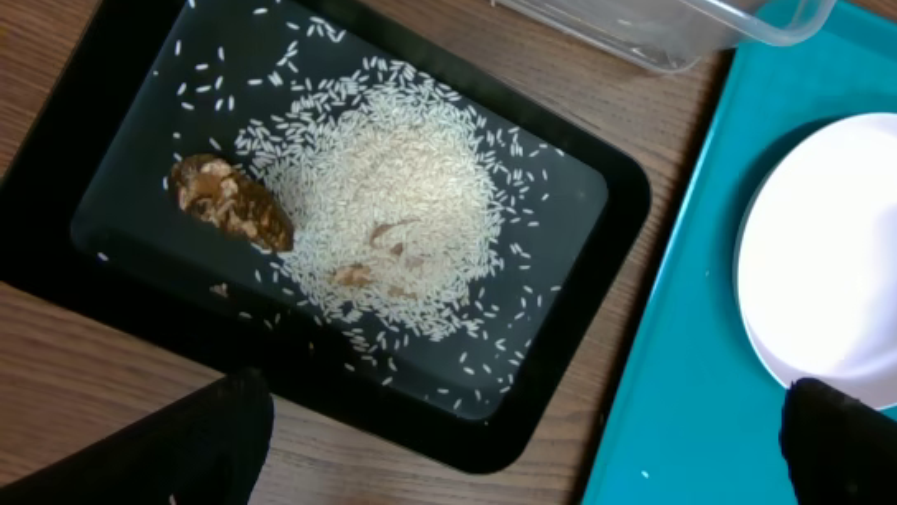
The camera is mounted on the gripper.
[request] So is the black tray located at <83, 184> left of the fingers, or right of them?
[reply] left
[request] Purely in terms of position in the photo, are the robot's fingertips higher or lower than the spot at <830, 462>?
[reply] higher
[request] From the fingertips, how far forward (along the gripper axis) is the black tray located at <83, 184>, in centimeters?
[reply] 17
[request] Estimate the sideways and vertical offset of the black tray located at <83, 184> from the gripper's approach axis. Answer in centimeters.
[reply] left 22, down 3
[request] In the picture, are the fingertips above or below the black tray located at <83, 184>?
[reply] below
